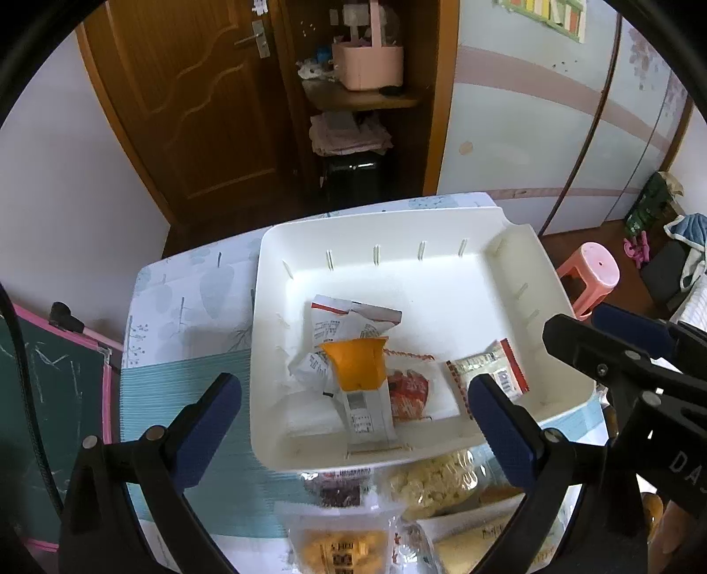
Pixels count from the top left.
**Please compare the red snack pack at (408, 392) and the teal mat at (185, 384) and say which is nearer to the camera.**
the red snack pack

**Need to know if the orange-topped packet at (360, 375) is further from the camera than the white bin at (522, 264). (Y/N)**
N

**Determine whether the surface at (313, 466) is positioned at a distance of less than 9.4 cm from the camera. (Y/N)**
N

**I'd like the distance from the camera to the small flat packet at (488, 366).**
roughly 26.1 cm

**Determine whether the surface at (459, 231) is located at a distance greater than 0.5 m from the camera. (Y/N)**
N

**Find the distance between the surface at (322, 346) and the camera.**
roughly 21.2 cm

